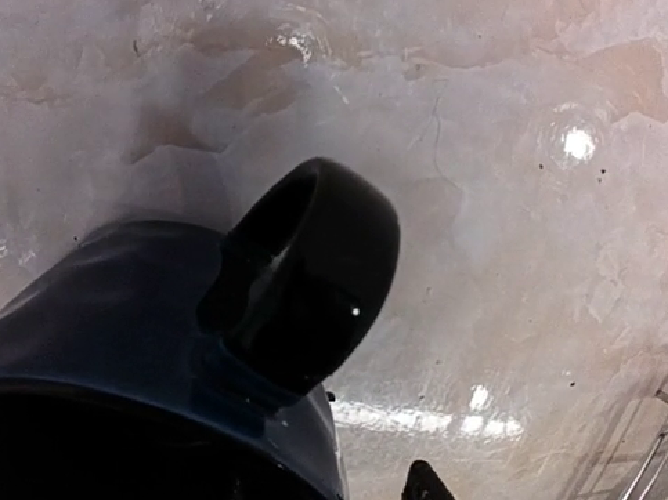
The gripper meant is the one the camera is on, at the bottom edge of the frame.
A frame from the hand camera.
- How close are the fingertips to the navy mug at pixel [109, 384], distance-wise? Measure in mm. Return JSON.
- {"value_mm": 58}
